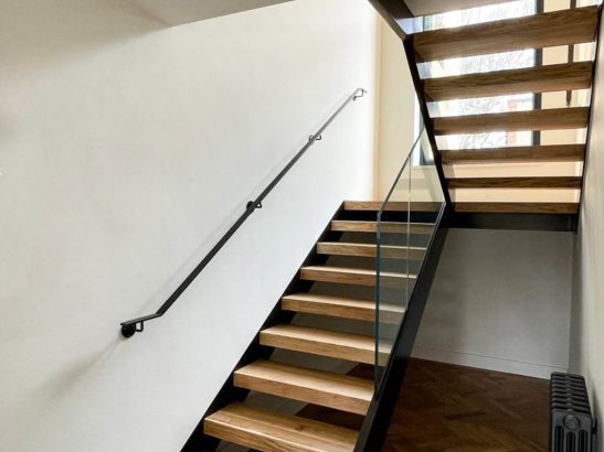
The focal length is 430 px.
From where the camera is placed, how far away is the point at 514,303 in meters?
4.14

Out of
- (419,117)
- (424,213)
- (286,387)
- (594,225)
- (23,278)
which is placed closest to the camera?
(23,278)

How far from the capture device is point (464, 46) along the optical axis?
91.4 inches

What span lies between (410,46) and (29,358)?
7.72 feet

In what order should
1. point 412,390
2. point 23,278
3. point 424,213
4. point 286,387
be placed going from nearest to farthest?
point 23,278
point 286,387
point 424,213
point 412,390

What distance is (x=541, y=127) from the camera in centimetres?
254

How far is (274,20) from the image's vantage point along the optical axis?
287 cm

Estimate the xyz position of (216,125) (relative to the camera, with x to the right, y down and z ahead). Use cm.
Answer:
(-46, -58, 247)

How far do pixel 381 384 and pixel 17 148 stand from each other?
73.7 inches

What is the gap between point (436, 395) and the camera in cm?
366

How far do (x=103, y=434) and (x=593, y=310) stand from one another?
2273mm

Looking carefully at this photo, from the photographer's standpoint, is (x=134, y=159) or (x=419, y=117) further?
(x=419, y=117)

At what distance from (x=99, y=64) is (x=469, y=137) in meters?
2.38

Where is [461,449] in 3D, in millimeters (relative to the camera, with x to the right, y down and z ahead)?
(1065, 1467, 2768)

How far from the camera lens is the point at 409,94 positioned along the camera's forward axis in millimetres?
4875

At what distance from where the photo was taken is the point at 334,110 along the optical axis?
3.77m

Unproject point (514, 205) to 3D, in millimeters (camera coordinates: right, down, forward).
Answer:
(1681, -165, 3233)

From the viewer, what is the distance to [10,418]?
5.26 feet

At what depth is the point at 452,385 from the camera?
3868 mm

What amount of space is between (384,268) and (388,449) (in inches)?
54.0

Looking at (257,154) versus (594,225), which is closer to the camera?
(594,225)

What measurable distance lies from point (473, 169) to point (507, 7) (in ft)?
3.92

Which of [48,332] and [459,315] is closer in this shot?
[48,332]
